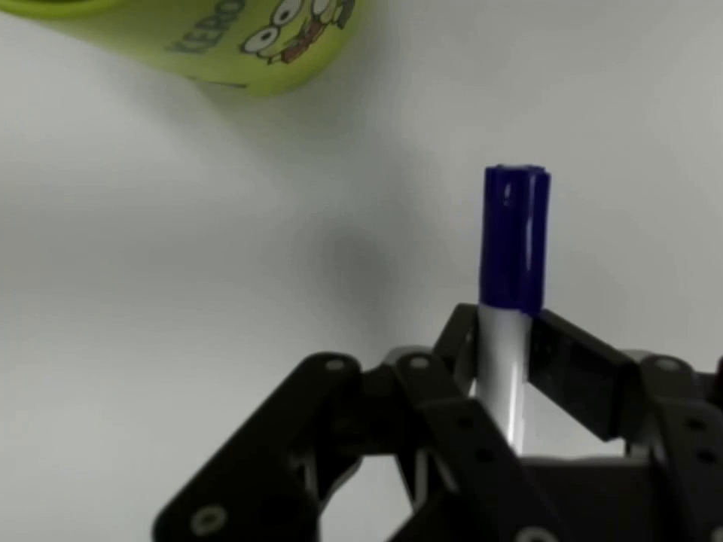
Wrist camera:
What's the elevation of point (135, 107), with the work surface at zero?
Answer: 0.0 cm.
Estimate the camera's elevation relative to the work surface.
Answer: 19.7 cm.
